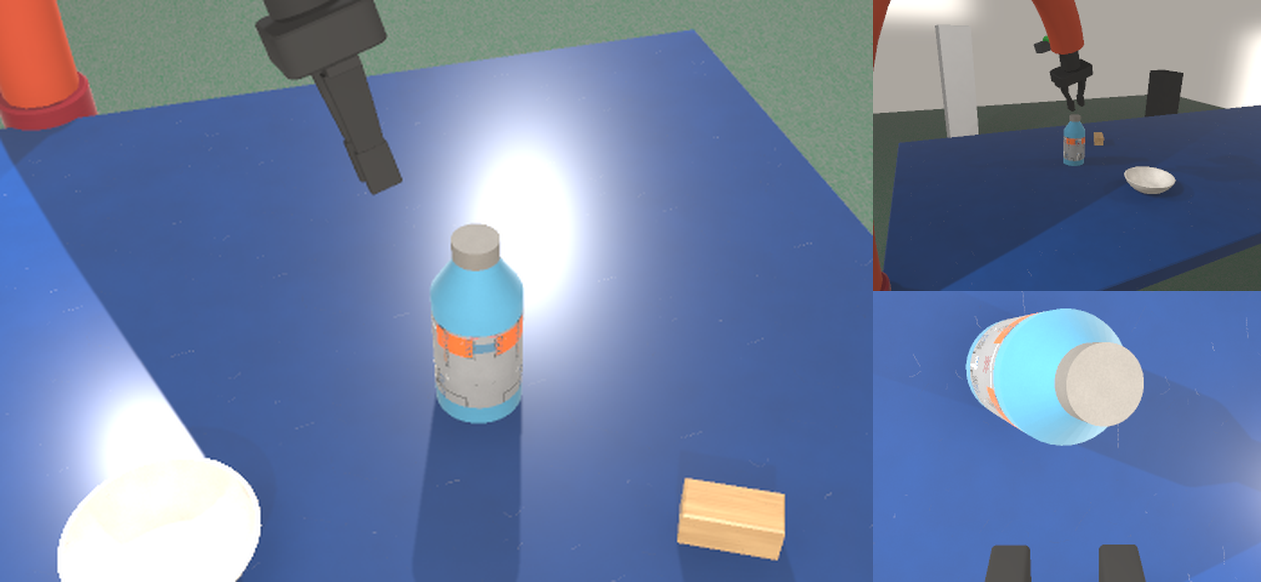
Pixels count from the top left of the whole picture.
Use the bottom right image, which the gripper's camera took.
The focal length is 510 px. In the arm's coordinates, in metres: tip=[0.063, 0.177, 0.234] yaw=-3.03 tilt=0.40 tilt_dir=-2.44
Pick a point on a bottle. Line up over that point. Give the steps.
Bottle: pixel (1055, 375)
Where the gripper would land: (969, 451)
Offset right in the image ~ 0.015 m
Offset up in the image ~ 0.053 m
Image right, in the arm's axes = (cos(yaw), sin(yaw)) = (cos(-3.03), sin(-3.03)) = (-0.994, -0.111)
Image up, in the arm's axes = (-sin(yaw), cos(yaw)) = (0.111, -0.994)
Move = offset right * image right + offset up * image up = 0.015 * (-0.994, -0.111) + 0.053 * (0.111, -0.994) = (-0.009, -0.054) m
Target = tip + move = (0.063, 0.177) + (-0.009, -0.054) = (0.054, 0.123) m
Length of the move = sqrt((-0.009)**2 + (-0.054)**2) = 0.055 m
Lined up before the move (within 0.02 m)? 0.055 >= 0.02, so no
